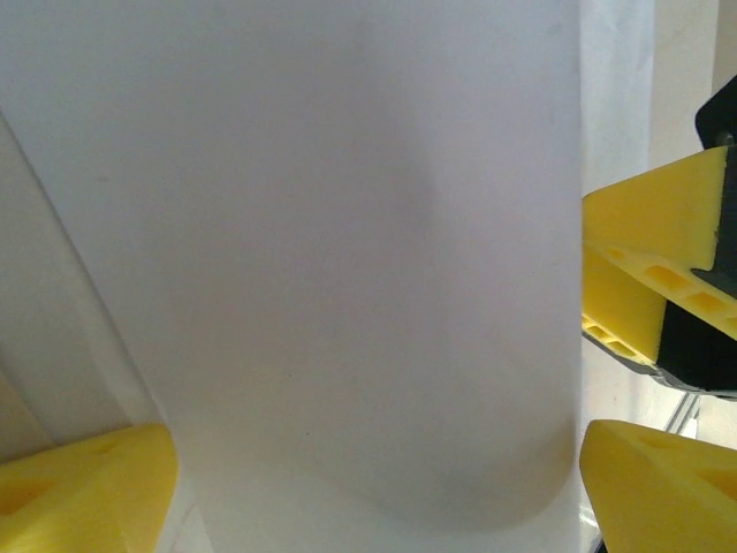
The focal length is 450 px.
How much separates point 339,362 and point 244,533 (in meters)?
0.047

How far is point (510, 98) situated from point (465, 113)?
22 millimetres

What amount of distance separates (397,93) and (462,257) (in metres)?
0.048

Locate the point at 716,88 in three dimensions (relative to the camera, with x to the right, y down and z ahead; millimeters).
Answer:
(266, -143, 342)

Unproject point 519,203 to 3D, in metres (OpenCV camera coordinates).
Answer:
(0.046, -0.022, 0.139)

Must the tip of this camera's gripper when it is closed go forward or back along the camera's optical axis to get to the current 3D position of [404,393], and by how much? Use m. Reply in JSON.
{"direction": "forward", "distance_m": 0.030}

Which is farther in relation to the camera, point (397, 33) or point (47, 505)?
point (397, 33)

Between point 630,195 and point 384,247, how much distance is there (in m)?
0.073

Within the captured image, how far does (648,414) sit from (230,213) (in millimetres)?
385

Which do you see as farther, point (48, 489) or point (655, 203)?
point (655, 203)

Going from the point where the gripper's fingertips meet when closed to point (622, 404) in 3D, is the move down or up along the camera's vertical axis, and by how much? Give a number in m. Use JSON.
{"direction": "down", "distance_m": 0.054}

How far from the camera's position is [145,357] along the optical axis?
0.090 meters

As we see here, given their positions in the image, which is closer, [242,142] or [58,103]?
[58,103]

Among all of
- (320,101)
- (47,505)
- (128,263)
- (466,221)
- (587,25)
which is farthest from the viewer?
(587,25)

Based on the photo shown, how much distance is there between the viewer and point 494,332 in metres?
0.130

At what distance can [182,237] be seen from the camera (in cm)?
9.1

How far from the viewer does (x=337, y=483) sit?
0.119m

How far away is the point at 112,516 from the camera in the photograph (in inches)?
2.89

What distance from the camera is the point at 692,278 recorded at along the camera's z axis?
4.57 inches

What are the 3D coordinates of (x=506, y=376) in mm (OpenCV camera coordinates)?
(39, 29, 130)

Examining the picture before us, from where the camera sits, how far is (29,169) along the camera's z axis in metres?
0.073

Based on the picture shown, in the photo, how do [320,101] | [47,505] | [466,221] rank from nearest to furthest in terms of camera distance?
[47,505], [320,101], [466,221]

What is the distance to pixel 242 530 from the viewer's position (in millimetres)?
109

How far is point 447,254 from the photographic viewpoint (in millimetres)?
128

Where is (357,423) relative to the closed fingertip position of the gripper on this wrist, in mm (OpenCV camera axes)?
(-5, 4, 27)

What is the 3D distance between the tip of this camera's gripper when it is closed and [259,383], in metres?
0.031
